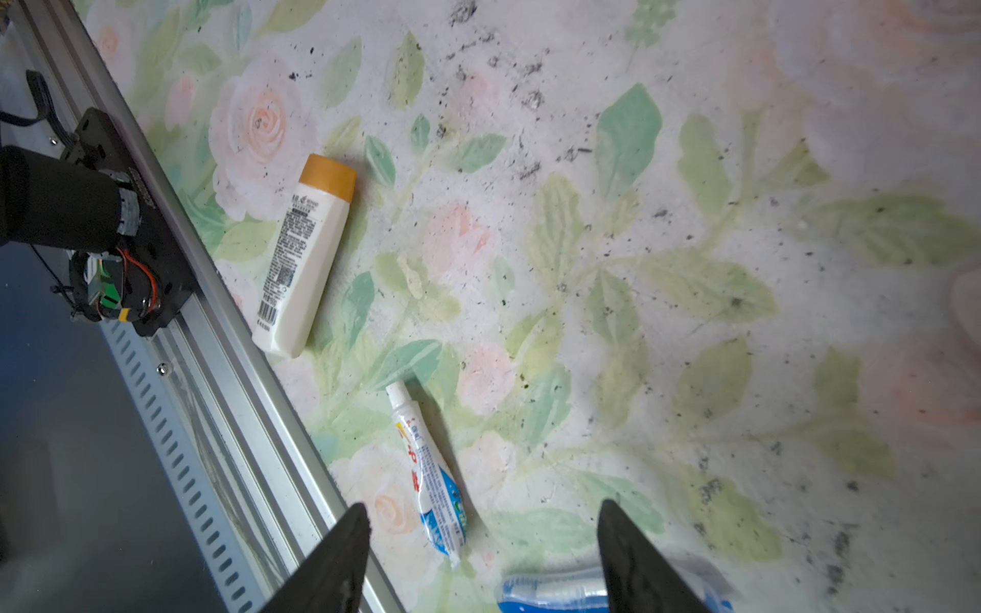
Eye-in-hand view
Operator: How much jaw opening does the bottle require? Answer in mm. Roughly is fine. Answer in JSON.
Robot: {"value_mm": 35}
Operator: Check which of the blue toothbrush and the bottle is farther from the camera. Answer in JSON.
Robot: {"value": "bottle"}
